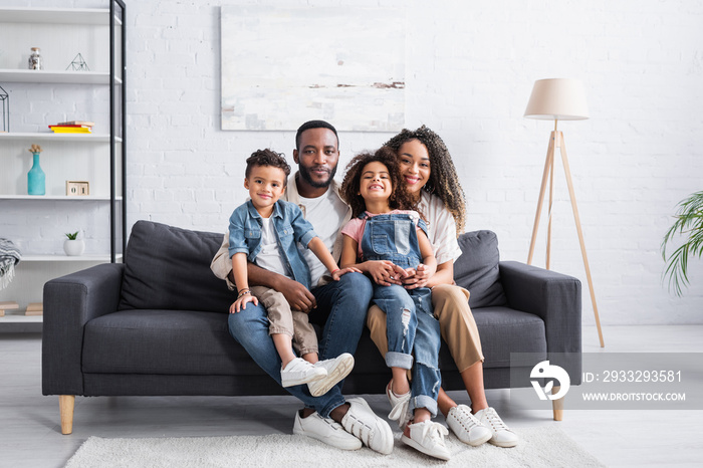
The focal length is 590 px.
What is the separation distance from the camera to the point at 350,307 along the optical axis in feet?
6.24

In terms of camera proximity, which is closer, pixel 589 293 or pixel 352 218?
pixel 352 218

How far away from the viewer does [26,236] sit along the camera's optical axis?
362 cm

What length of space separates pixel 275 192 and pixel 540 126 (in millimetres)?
2281

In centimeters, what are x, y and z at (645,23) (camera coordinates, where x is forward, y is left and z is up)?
(379, -188, 135)

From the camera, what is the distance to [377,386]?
200 centimetres

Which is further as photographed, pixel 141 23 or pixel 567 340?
pixel 141 23

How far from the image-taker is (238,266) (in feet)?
6.64

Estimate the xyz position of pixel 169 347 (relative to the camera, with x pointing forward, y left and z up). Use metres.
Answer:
(1.95, 0.60, -0.38)

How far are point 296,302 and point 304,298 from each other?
0.03 m

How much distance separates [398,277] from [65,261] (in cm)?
250

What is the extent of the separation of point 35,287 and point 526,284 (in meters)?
2.96

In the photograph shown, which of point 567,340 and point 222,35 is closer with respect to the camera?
point 567,340

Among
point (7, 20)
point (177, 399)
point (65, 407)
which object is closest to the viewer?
point (65, 407)

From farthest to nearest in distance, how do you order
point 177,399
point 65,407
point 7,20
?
point 7,20 > point 177,399 > point 65,407

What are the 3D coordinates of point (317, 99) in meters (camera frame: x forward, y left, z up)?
(3.63, 0.21, 0.82)

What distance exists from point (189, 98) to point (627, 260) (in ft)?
9.75

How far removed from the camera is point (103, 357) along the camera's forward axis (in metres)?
1.94

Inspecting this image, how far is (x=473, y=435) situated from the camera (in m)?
1.80

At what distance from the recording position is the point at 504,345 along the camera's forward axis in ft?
6.66

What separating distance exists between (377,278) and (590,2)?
2.78 meters

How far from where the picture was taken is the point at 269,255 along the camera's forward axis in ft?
6.90

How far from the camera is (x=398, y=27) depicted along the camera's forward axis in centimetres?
366
